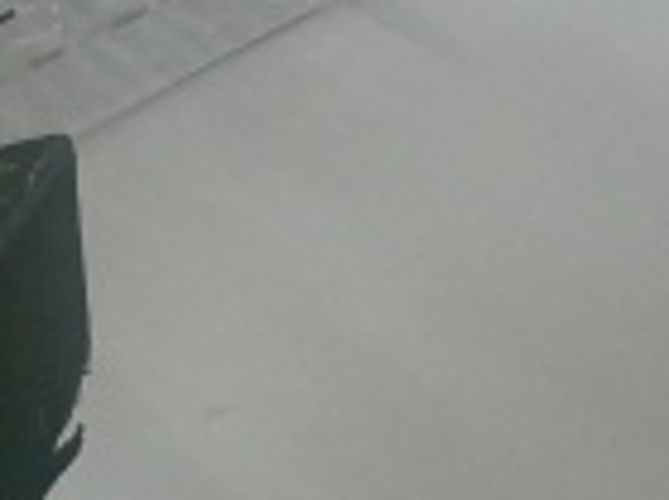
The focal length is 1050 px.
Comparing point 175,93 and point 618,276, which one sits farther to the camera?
point 175,93

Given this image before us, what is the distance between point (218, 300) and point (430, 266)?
4.7 centimetres

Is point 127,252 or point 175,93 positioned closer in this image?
point 127,252

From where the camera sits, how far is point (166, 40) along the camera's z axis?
292 millimetres

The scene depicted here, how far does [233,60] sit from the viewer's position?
28.9 centimetres

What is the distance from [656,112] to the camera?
0.859 feet

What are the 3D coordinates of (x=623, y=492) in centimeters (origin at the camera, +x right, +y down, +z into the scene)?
(5.1, 4.3, 18.8)

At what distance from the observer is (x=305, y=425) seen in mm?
203

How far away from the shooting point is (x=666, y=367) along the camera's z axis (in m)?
0.21

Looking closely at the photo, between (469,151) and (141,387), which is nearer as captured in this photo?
(141,387)

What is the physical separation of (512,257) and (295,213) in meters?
0.05

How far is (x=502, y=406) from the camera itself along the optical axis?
0.664 feet

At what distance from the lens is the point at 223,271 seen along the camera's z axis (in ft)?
0.76

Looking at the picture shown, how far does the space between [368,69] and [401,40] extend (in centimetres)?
1.6

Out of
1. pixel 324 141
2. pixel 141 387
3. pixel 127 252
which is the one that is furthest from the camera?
pixel 324 141

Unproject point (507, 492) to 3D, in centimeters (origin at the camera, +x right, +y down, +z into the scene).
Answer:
(3.1, 4.4, 19.0)

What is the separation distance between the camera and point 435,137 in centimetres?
26.1

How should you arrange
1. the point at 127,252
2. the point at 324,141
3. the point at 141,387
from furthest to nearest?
the point at 324,141, the point at 127,252, the point at 141,387

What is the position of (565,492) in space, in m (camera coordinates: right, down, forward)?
(0.041, 0.043, 0.189)

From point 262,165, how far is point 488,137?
0.06 meters

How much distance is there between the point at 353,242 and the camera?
236mm

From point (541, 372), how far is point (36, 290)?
0.14m
